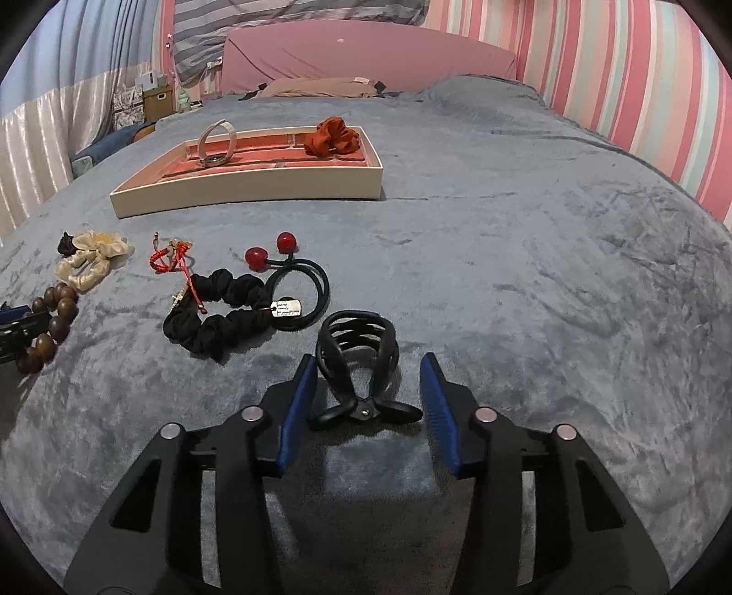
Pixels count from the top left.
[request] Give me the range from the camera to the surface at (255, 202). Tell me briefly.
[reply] The camera is separated from the surface at (255, 202) by 0.263 metres.
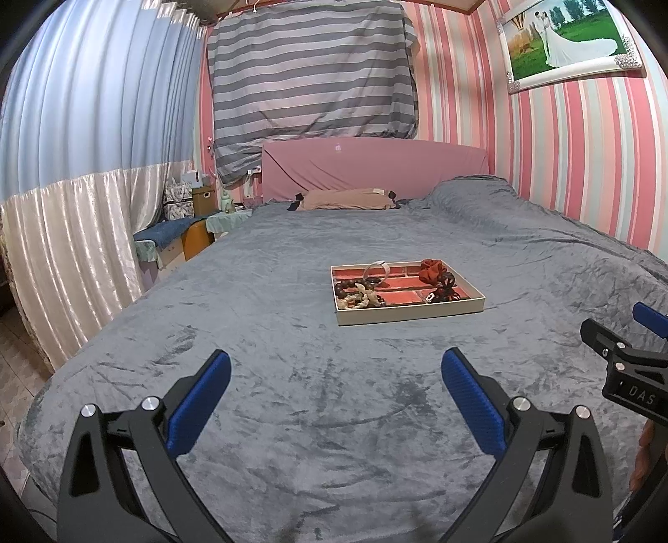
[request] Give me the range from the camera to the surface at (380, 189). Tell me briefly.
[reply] The camera is separated from the surface at (380, 189) by 1.973 metres.
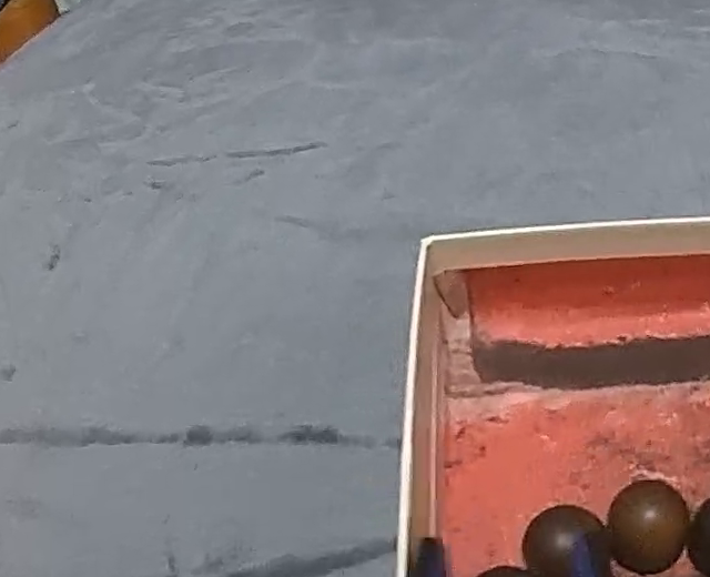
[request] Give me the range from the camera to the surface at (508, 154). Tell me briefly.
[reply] The camera is separated from the surface at (508, 154) by 0.283 metres.
